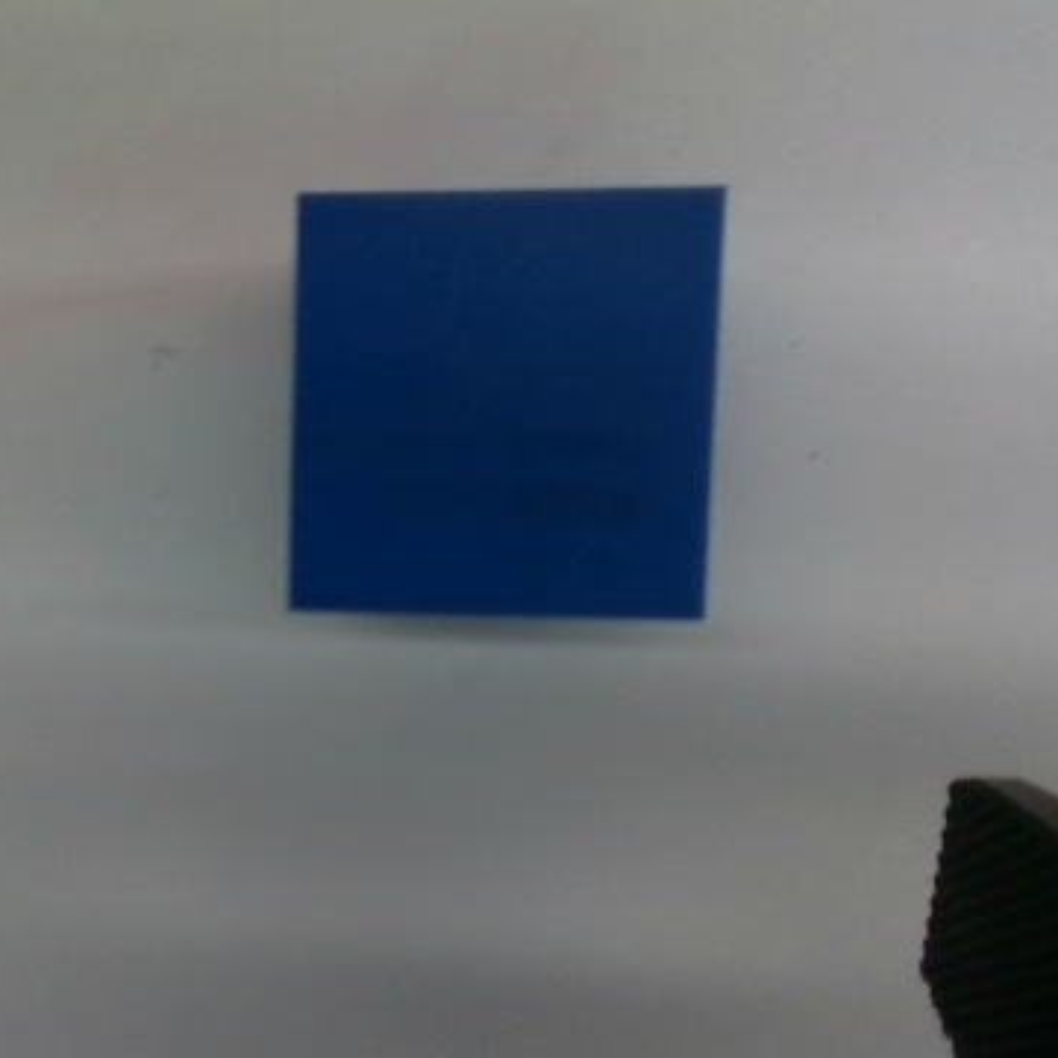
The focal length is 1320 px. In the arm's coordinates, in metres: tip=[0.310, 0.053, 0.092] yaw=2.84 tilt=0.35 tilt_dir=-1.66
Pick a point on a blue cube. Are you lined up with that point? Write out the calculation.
Blue cube: pixel (506, 339)
Spot straight below the gripper: (440, 732)
Gap right in the image ≈ 0.009 m
Gap up in the image ≈ 0.055 m
Image right, in the arm's axes = (cos(yaw), sin(yaw)) = (cos(2.84), sin(2.84)) = (-0.955, 0.297)
Image up, in the arm's axes = (-sin(yaw), cos(yaw)) = (-0.297, -0.955)
Move = gap right * image right + gap up * image up = 0.009 * (-0.955, 0.297) + 0.055 * (-0.297, -0.955) = (-0.025, -0.050) m
Goal = tip + move = (0.310, 0.053) + (-0.025, -0.050) = (0.285, 0.003) m
Length of the move = sqrt((-0.025)^2 + (-0.050)^2) = 0.056 m
Lined up (within 0.02 m)? 0.056 >= 0.02, so no
